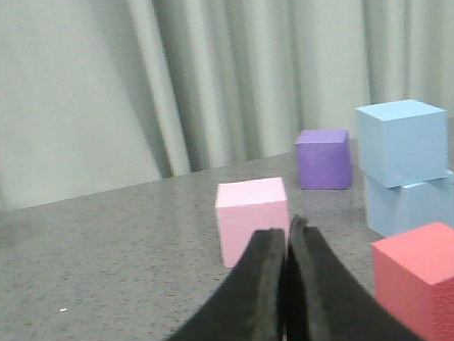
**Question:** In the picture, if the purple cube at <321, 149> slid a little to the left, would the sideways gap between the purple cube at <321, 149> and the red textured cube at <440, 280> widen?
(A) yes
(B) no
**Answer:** (A) yes

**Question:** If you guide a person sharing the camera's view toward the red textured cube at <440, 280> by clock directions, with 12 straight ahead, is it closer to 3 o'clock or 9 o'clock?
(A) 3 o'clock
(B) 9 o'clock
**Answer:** (A) 3 o'clock

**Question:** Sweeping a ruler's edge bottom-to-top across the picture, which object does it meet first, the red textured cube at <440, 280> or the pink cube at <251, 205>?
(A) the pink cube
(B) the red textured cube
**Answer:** (B) the red textured cube

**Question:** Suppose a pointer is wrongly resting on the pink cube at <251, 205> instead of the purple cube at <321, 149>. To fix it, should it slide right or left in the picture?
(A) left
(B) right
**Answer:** (B) right

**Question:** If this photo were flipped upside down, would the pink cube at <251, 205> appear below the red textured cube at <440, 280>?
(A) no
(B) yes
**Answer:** (B) yes

